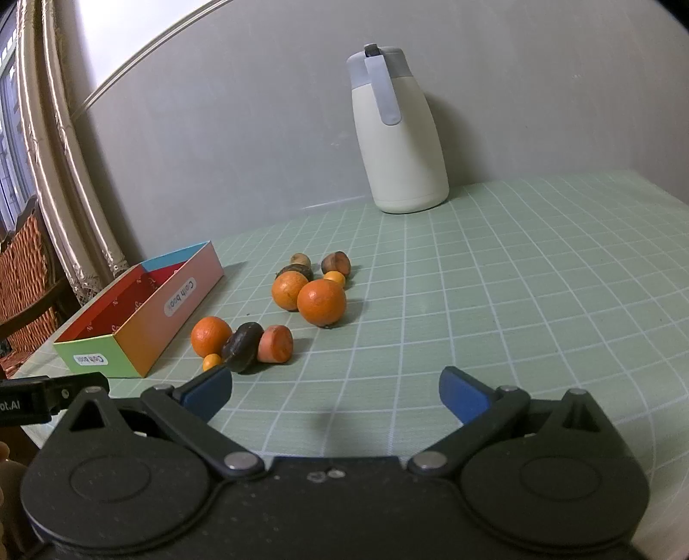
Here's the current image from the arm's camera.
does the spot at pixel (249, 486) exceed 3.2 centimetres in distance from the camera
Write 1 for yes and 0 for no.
1
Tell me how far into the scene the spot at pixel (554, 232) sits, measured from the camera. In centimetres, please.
Approximately 30.6 centimetres.
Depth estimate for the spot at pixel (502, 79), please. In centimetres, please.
Approximately 43.0 centimetres.
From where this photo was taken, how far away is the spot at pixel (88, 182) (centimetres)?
Approximately 68.3 centimetres.
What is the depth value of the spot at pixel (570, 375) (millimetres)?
Approximately 153 millimetres.
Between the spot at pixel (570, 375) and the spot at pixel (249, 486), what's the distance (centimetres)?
Approximately 19.0 centimetres.
